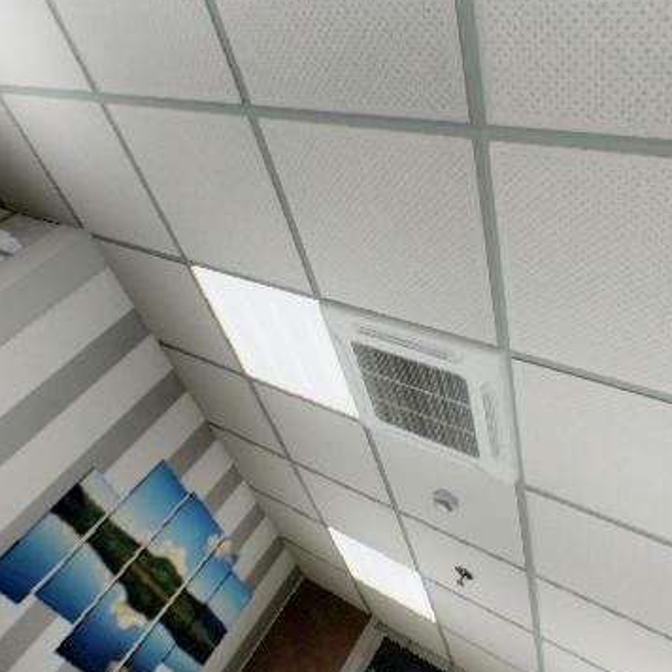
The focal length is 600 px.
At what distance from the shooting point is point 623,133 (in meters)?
1.53

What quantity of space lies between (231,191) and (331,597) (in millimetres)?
5716

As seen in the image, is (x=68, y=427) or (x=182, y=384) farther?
(x=182, y=384)

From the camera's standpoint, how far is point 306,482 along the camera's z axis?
5086 mm

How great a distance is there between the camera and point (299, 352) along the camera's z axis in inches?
141

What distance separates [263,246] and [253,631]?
538cm

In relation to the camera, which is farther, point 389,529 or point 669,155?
point 389,529

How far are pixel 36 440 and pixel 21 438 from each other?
0.35ft

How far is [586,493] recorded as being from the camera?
2831mm

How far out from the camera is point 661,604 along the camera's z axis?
313 centimetres

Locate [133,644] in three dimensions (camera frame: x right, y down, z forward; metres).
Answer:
(-1.65, 2.56, 5.54)

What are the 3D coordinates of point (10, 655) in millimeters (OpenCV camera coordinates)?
(-2208, 2187, 4676)

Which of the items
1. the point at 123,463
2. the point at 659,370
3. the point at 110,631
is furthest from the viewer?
the point at 110,631

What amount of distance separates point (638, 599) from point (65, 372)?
383 cm

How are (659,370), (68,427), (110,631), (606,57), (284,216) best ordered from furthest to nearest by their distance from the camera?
(110,631)
(68,427)
(284,216)
(659,370)
(606,57)

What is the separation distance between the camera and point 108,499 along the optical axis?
16.1 ft

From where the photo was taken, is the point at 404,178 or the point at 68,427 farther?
the point at 68,427

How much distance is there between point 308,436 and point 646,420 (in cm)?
257

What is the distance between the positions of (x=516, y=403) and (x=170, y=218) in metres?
2.06

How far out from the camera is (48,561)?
4662 mm

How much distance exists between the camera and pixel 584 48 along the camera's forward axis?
1.44 m

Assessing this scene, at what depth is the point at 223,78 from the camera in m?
2.34

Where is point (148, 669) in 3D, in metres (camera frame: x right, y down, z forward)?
(-1.59, 2.88, 5.77)
